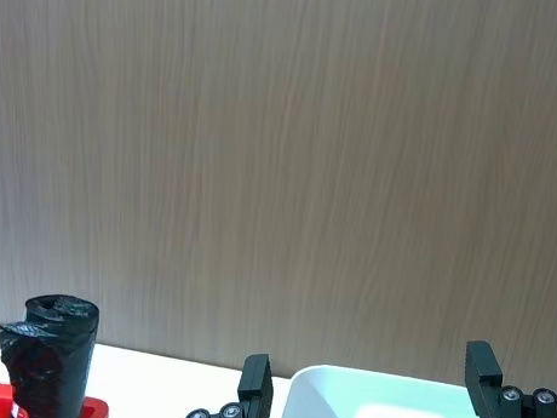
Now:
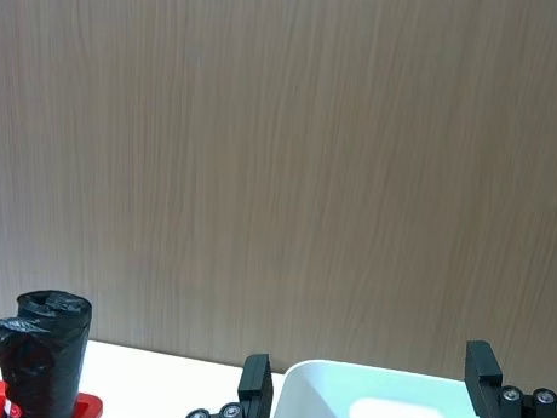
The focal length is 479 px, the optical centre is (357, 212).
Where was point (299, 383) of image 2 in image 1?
[305, 389]
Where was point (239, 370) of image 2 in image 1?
[240, 372]
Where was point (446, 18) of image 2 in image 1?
[453, 25]
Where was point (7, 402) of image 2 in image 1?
[15, 406]
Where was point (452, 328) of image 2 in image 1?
[456, 334]
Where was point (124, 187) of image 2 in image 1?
[130, 190]
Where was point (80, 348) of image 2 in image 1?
[87, 352]
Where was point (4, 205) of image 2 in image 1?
[10, 207]
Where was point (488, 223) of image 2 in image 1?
[493, 229]
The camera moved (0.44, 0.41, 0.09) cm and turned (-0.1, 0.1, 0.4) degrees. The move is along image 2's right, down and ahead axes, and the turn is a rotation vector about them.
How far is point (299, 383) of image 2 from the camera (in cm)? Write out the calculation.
Same point in image 1: (305, 389)
Lens distortion: small
Corrected for the turn = (305, 389) rotated by (0.1, -0.1, -0.4) degrees = (305, 388)
Disparity in x = 305 - 299 = 6 px, too small to triangulate
Depth by eye ≈ 37.2 cm
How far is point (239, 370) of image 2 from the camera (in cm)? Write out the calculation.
Same point in image 1: (240, 372)
Lens distortion: small
Corrected for the turn = (240, 372) rotated by (0.1, -0.1, -0.4) degrees = (240, 372)
Disparity in y = 372 - 370 = 2 px, too small to triangulate
Depth by eye ≈ 53.4 cm
